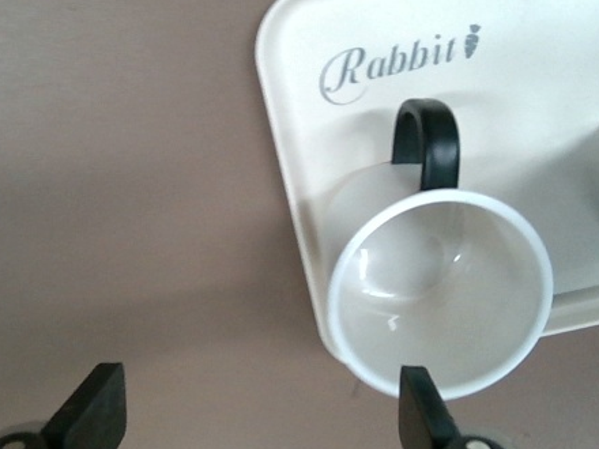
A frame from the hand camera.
### Advancing 5.8 cm: do the gripper fingertips pass the tray at <554, 31>?
A) Yes B) No
B

### In this gripper-camera view, which is closer to the fingertips: the cup or the black handle?
A) the cup B) the black handle
B

### Which horizontal direction in the frame leads the tray at <554, 31> to the cup?
A) right B) left
B

